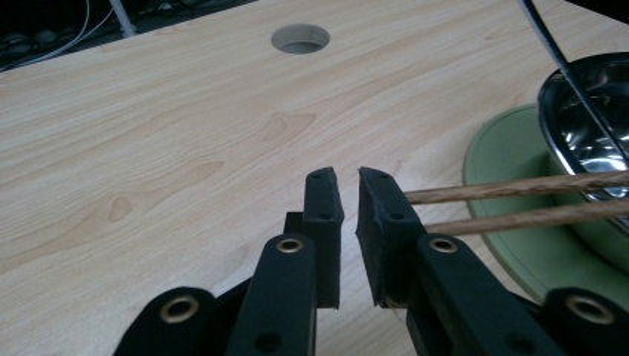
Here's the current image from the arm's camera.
**Question:** So how far away from us is the spot at pixel (94,15) in this picture (cm)? Round it. Answer in JSON.
**Answer:** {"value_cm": 157}

**Question:** Camera-to-spot at pixel (174,295) range (cm)? Round it. Answer in JSON.
**Answer:** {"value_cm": 6}

**Question:** Depth estimate for the spot at pixel (109,119), please. Use cm. Round it. Answer in JSON.
**Answer:** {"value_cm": 22}

**Question:** Determine whether the spot at pixel (401,341) or the spot at pixel (135,257) is closer to the camera. Answer in JSON.
**Answer:** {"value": "spot at pixel (401,341)"}

